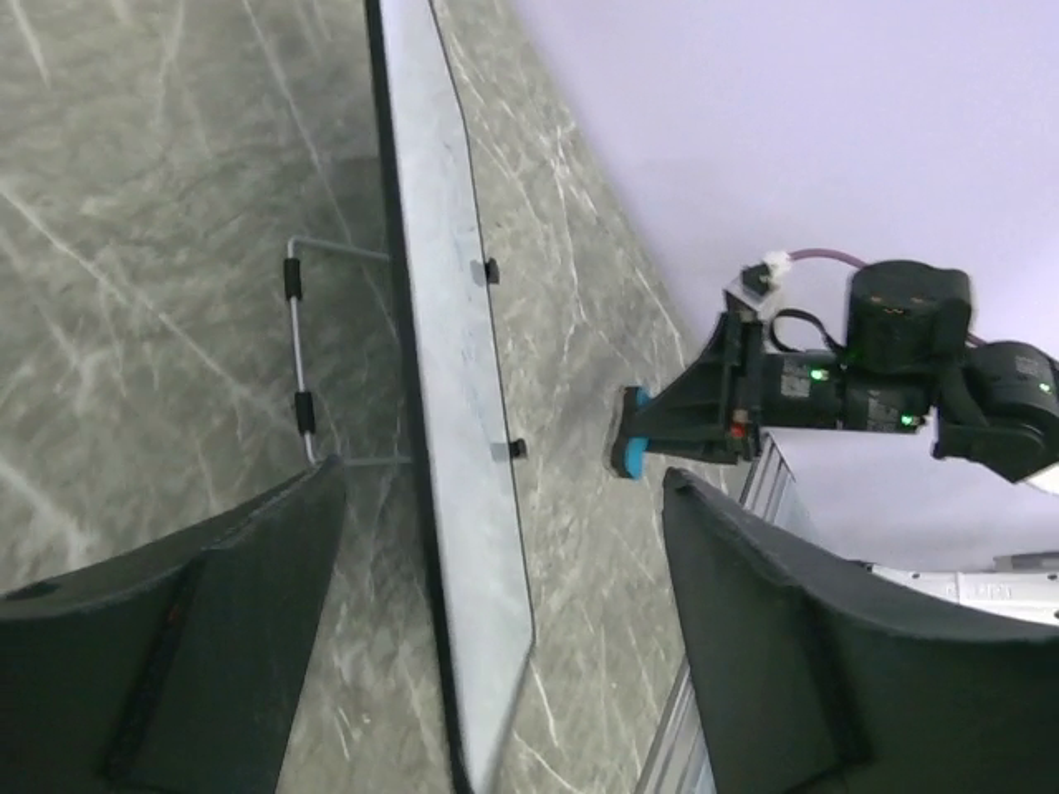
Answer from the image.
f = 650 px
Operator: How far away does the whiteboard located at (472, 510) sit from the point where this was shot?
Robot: 268 millimetres.
